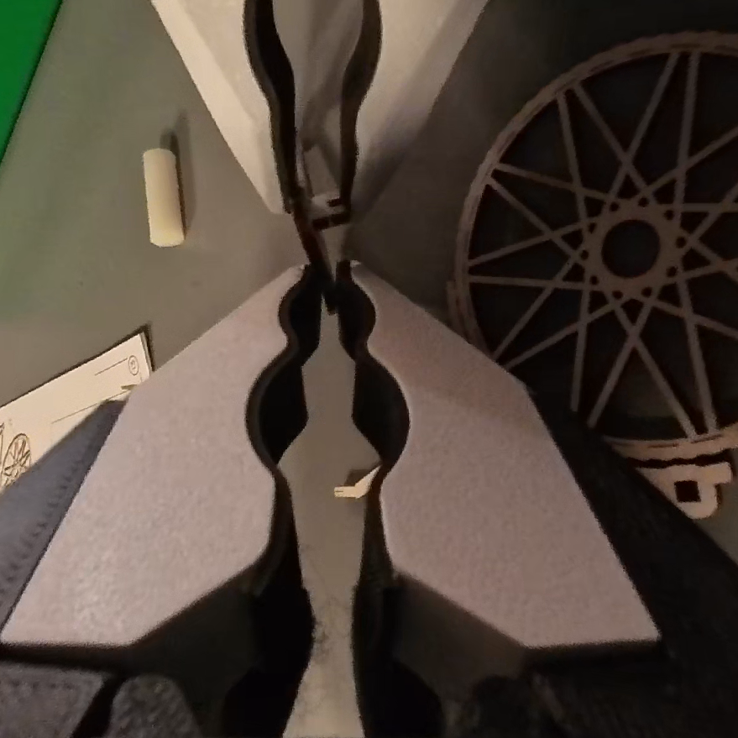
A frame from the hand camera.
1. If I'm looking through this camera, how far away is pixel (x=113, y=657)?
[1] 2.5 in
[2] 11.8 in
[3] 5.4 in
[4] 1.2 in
1
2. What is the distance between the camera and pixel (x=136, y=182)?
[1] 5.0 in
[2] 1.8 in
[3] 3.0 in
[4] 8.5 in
4
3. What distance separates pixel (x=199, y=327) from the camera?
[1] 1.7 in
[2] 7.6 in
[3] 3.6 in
2
